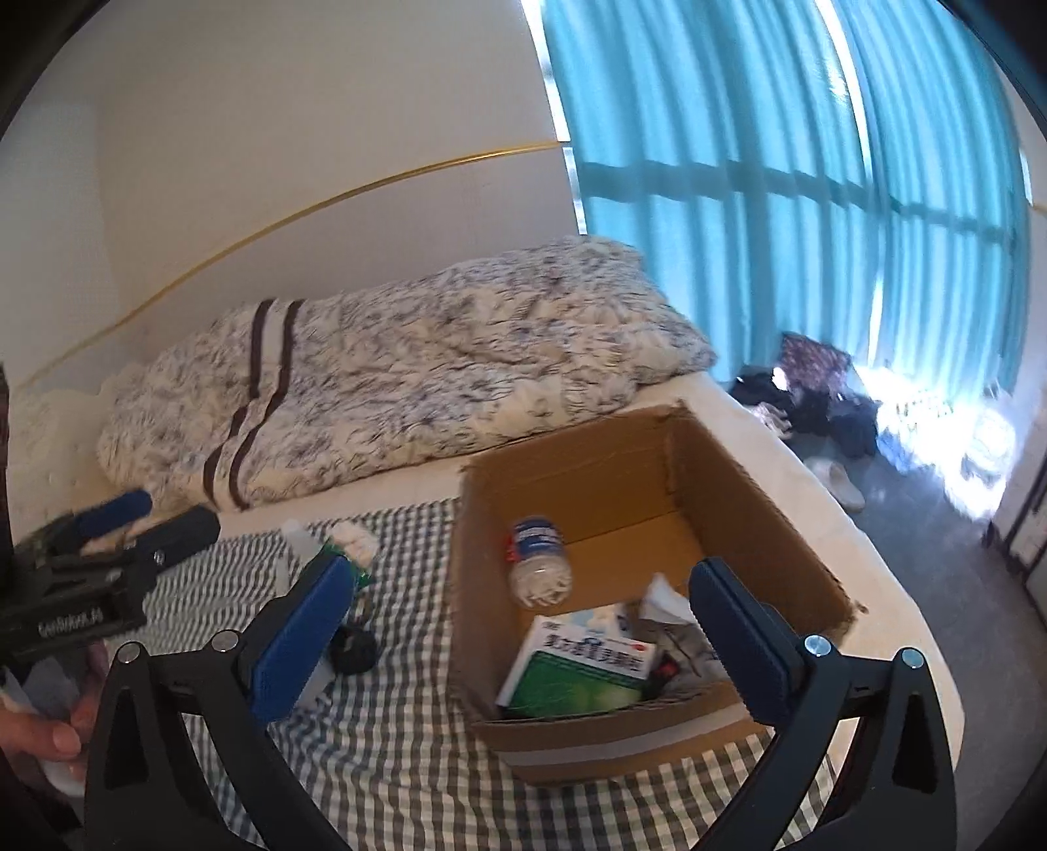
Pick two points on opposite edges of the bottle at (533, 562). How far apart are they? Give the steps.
Physical size ≈ 5.2 cm
Edges: (513, 565), (566, 559)
Size in pixels = sqrt((566 - 513)^2 + (565 - 559)^2) = 53 px
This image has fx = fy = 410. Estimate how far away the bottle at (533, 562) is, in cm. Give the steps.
Distance from the camera = focal length * physical size / size in pixels = 410 * 5.2 / 53 = 40.2 cm
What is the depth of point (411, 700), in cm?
32.7
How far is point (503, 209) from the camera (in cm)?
119.1
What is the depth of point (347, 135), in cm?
99.4
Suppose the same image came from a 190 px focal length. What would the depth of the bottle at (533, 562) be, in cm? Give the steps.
Distance from the camera = focal length * physical size / size in pixels = 190 * 5.2 / 53 = 18.6 cm
